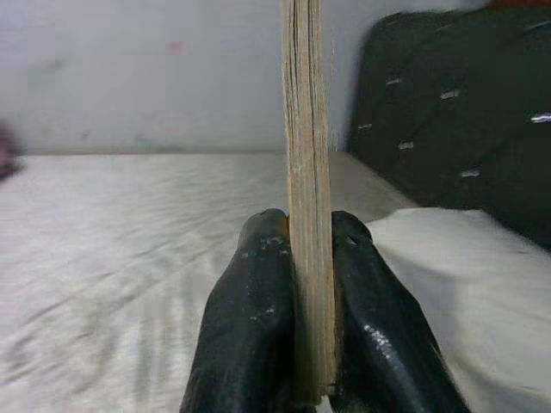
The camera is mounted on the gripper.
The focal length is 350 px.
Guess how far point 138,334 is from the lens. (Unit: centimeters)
about 57.7 centimeters
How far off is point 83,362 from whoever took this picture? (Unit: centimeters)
about 52.3 centimeters
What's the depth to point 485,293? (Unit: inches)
about 20.2 inches
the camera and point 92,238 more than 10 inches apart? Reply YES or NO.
YES
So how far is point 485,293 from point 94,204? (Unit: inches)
about 36.2 inches
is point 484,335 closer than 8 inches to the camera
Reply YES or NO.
NO
